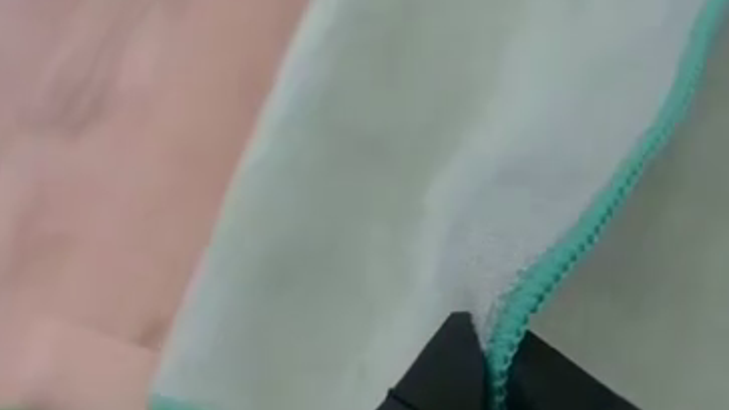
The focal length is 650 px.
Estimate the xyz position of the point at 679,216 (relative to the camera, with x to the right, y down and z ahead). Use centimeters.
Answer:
(10.5, 0.4, 20.8)

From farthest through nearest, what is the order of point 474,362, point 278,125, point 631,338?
point 278,125, point 631,338, point 474,362

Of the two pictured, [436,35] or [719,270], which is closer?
[719,270]

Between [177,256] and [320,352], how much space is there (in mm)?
63

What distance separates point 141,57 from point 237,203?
0.255ft

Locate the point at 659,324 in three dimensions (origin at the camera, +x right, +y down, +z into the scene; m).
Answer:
(0.094, 0.038, 0.198)

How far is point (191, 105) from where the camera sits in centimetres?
25.7

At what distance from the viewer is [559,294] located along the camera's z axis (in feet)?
0.68

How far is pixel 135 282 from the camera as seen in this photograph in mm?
237

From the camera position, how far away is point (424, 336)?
0.21 meters

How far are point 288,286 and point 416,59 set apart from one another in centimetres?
9.7

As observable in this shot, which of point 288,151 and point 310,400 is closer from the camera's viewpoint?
point 310,400

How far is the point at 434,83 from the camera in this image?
24.1 cm

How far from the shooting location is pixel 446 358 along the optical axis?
84mm

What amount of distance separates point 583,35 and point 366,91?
80 mm

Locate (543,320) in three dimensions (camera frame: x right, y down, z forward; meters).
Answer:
(0.058, 0.038, 0.206)

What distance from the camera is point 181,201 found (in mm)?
244

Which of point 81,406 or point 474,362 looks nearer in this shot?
point 474,362

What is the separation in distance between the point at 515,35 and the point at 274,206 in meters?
0.11

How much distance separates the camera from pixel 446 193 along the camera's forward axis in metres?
0.22

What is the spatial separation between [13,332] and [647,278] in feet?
0.72

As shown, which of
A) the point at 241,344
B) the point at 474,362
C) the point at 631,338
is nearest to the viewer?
the point at 474,362

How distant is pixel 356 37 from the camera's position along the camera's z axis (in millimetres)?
254
